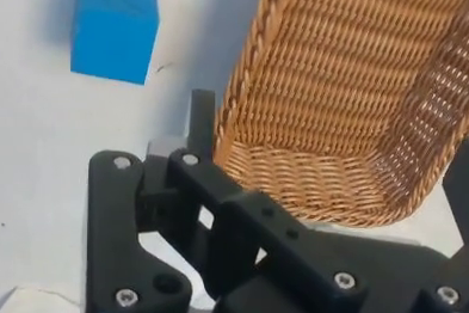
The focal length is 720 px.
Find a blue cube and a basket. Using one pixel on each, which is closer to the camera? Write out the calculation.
Blue cube: at (116, 22), depth: about 44.9 cm
Basket: at (387, 40), depth: about 52.8 cm
Compare the depths: 44.9 < 52.8
Closer: blue cube
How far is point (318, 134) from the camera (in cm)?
58.7
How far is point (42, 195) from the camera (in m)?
0.61
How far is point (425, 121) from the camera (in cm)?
56.5
